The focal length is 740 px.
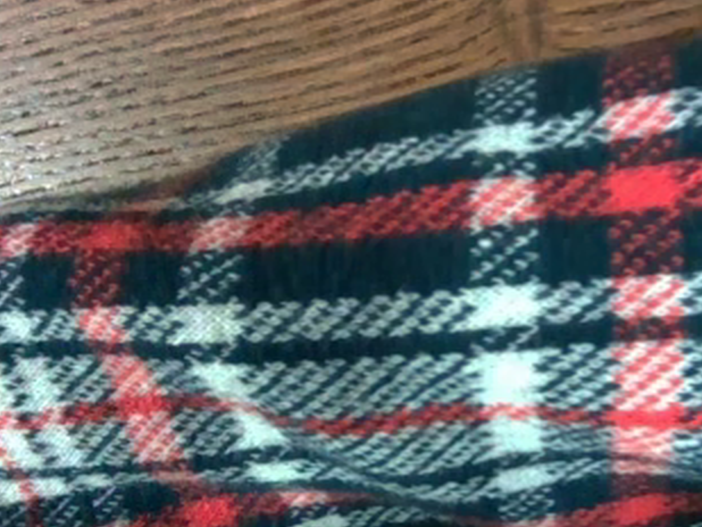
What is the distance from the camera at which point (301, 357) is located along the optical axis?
71 millimetres

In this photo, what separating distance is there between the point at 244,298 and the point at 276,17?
43 mm

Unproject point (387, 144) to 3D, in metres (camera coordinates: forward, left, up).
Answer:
(0.072, -0.004, 0.011)

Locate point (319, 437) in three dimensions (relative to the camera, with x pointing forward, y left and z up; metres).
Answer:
(0.073, 0.003, -0.017)

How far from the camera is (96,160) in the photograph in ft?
0.341

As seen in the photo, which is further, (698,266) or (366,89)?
(366,89)

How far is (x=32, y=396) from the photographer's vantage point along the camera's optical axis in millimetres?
83

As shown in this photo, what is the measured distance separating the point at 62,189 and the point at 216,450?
0.047m

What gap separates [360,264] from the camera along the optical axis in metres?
0.069

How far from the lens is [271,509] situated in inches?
3.35

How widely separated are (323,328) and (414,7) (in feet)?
0.151

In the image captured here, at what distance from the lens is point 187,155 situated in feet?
0.332

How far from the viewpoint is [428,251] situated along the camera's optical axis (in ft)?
0.221

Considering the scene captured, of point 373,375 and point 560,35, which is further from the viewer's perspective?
point 560,35

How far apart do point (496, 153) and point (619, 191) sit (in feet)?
0.038

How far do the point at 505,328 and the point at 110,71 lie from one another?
66 millimetres

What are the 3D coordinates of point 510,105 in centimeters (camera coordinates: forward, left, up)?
(7.0, -1.5, 1.5)

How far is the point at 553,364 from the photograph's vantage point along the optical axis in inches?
2.57

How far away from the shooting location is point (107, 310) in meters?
0.078
